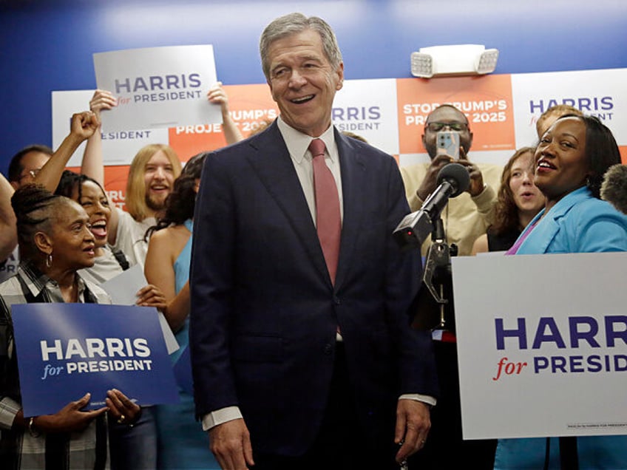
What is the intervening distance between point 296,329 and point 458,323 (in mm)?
489

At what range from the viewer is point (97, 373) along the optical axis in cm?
275

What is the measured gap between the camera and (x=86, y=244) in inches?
119

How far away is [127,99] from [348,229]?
72.6 inches

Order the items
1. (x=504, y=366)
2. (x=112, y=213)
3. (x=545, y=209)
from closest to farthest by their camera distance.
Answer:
(x=504, y=366) → (x=545, y=209) → (x=112, y=213)

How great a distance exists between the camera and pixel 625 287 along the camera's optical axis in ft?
6.92

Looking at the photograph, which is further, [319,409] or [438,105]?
[438,105]

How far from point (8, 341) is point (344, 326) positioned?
49.6 inches

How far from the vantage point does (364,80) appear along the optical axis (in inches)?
158

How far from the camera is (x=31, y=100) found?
404 cm

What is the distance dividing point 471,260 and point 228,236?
72 centimetres

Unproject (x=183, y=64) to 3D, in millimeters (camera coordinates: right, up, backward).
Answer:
(-649, 853, -3727)

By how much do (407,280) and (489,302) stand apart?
1.06ft

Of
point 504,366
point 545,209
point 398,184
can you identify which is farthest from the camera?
point 545,209

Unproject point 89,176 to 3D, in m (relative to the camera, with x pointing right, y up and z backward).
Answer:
(-1.12, 0.29, -3.72)

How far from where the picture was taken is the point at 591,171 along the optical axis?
9.23ft

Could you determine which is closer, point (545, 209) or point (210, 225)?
point (210, 225)

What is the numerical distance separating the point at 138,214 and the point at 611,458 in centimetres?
245

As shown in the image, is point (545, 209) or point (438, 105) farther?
point (438, 105)

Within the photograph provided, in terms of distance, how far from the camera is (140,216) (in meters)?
3.79

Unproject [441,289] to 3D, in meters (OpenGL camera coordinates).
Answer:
(0.36, -0.15, -2.10)

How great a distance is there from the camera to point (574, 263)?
2121 mm

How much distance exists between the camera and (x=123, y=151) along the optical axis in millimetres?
3945
